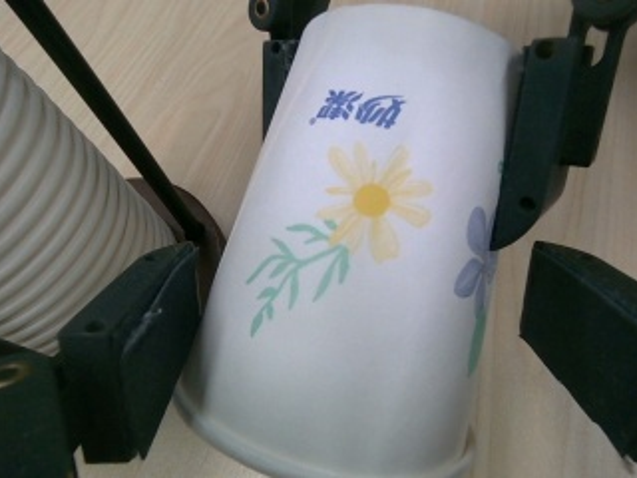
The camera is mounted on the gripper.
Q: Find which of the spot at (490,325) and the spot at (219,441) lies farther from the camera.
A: spot at (490,325)
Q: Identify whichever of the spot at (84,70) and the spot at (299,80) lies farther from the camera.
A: spot at (84,70)
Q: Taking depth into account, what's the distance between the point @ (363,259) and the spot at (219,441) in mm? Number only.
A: 38
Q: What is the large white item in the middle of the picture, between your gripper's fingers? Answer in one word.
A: Cup
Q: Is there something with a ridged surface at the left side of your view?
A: Yes, there is a pale ridged object at the left side.
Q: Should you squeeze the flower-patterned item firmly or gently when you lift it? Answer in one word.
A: Gently
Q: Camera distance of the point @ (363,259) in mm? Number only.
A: 70
